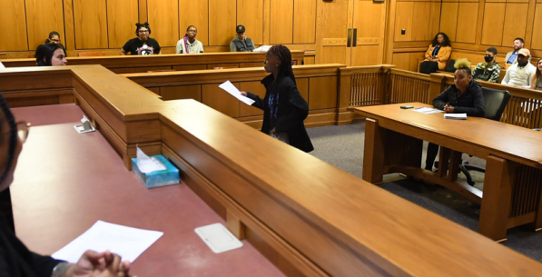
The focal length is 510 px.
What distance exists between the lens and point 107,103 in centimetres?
317

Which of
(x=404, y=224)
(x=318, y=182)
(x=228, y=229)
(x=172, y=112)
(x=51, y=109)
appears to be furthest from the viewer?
(x=51, y=109)

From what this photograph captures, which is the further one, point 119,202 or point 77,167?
point 77,167

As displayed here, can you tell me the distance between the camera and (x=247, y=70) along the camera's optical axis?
699 cm

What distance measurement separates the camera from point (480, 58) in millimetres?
11599

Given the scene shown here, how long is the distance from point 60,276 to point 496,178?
3.23 metres

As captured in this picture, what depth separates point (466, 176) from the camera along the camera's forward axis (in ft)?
17.6

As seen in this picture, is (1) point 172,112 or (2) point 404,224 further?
(1) point 172,112

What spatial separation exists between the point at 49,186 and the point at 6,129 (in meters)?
1.69

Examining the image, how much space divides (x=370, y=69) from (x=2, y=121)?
7303mm

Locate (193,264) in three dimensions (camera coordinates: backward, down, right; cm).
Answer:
(-183, 45, -27)

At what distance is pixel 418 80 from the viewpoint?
7556 mm

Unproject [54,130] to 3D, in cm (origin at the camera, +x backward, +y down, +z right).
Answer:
(-379, -6, -158)

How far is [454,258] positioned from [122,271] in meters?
0.87

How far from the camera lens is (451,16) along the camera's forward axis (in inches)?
494

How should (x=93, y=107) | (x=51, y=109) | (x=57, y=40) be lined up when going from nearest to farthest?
(x=93, y=107)
(x=51, y=109)
(x=57, y=40)

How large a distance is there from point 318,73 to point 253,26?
3663mm

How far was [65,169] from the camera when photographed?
9.58ft

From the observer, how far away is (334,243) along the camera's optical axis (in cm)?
143

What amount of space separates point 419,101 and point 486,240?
21.5 ft

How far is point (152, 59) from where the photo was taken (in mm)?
7701

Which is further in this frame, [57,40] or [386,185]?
[57,40]

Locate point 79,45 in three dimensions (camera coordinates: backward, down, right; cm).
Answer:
(-930, -167, -344)
